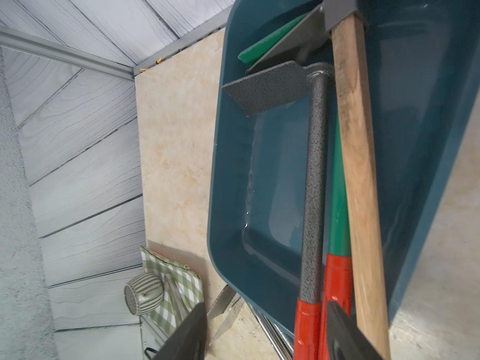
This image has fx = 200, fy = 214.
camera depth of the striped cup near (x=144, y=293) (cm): 51.7
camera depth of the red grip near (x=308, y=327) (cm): 19.1
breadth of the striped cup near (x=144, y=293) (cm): 11.2
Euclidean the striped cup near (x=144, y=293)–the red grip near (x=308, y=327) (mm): 498
